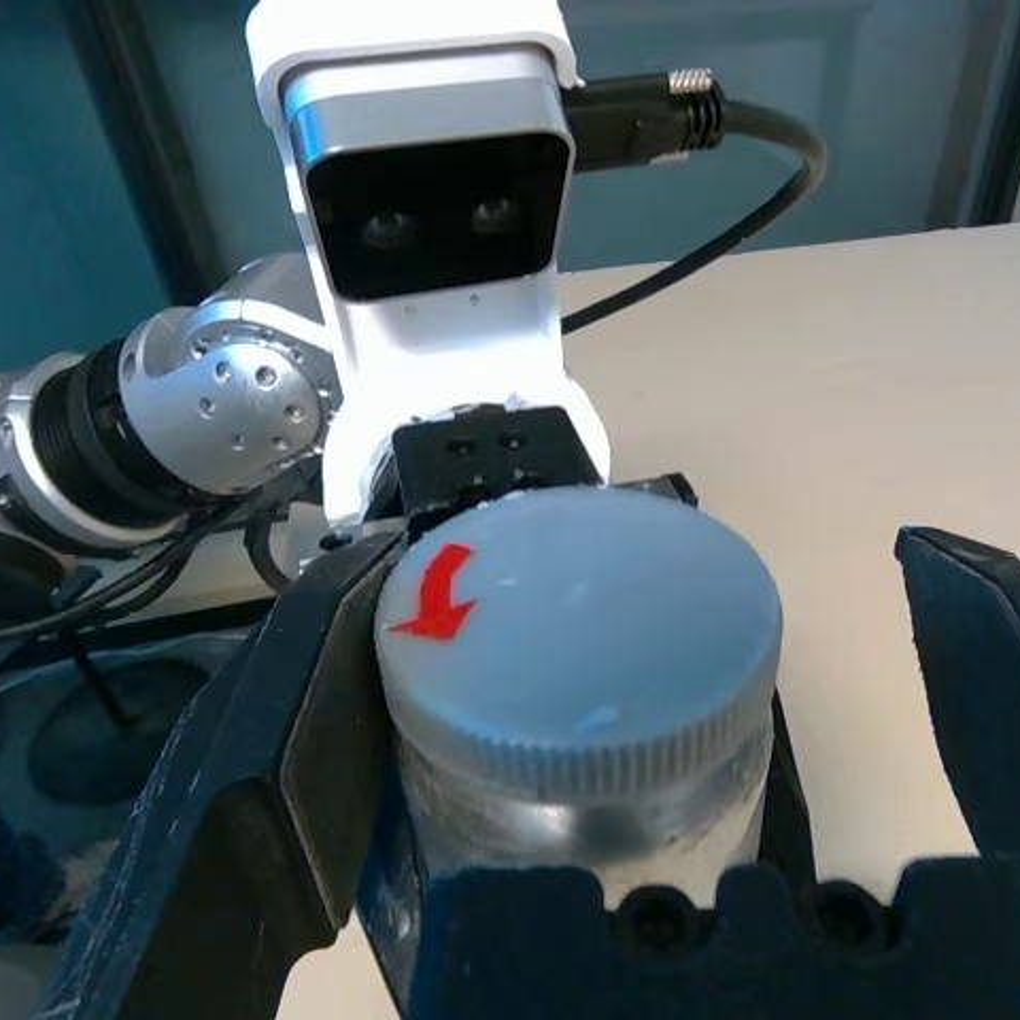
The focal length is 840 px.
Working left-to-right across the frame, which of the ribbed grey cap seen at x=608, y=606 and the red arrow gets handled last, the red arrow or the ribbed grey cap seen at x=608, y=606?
the ribbed grey cap

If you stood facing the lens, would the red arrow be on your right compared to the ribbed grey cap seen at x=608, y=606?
yes

